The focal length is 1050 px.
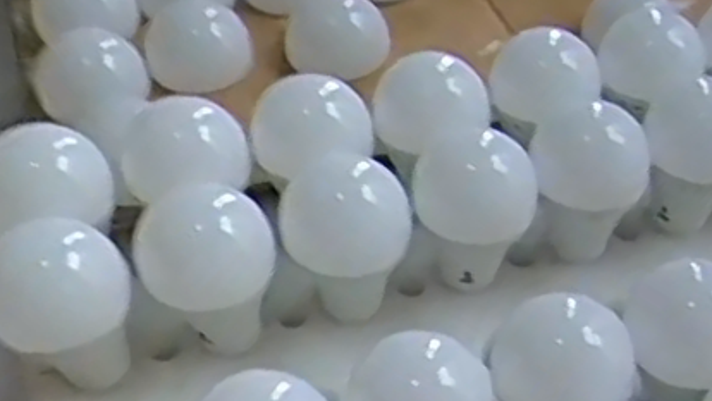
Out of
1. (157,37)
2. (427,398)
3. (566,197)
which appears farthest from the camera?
(157,37)

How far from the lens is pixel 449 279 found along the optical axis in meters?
0.605

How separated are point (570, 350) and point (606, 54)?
0.802 ft

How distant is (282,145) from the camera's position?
58.0 centimetres

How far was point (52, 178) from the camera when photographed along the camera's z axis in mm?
555

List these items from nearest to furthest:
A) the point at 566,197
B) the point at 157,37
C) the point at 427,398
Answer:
the point at 427,398 < the point at 566,197 < the point at 157,37

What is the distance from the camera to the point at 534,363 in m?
0.468

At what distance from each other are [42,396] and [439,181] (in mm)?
233

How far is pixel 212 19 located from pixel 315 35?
0.218 feet

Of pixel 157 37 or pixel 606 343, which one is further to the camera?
pixel 157 37

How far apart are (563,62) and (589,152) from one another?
7.0cm

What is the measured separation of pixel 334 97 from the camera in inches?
23.19

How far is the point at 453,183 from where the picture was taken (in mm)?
550

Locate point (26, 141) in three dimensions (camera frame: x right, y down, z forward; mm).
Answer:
(-167, -29, 568)

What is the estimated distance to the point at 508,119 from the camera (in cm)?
61.4

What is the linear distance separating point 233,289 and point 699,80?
295 mm

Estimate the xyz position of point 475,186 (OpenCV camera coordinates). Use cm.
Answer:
(6.2, -0.7, 54.4)

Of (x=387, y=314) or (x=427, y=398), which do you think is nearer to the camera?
(x=427, y=398)

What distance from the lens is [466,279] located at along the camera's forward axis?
0.596 meters

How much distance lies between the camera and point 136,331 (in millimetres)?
582

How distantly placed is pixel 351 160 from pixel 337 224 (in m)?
0.036

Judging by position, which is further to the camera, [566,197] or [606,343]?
[566,197]

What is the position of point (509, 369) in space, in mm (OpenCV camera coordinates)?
(70, 77, 471)
